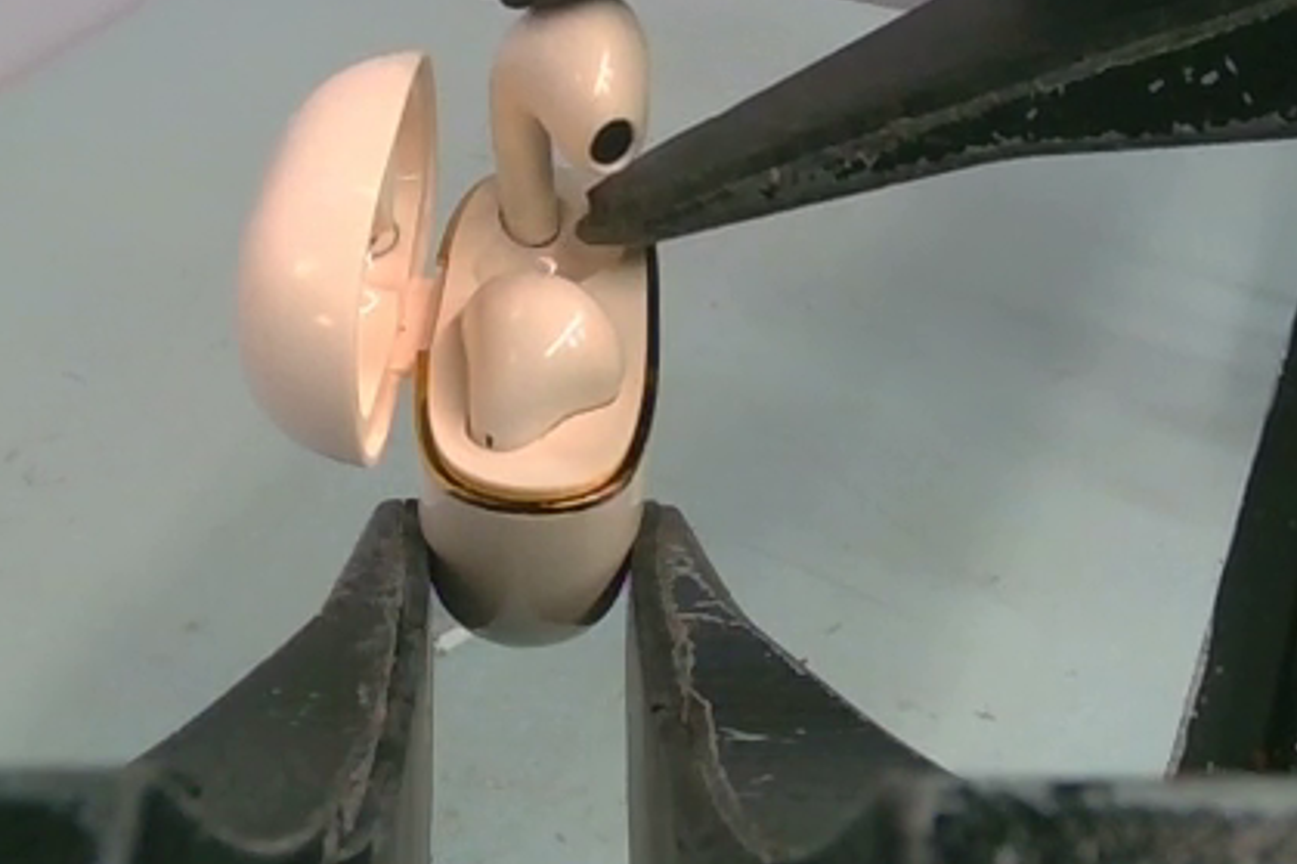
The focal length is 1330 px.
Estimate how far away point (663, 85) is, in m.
0.751
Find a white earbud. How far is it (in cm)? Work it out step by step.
Pixel: (537, 336)
Endpoints: (535, 274), (550, 432)
Size in the image = √((550 - 535)² + (432 - 274)²) = 159 px
Real size ≈ 1.4 cm
Distance = focal length × real size / size in the image = 1330 × 1.4 / 159 = 11.7 cm
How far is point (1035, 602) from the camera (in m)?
0.473
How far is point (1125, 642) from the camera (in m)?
0.459
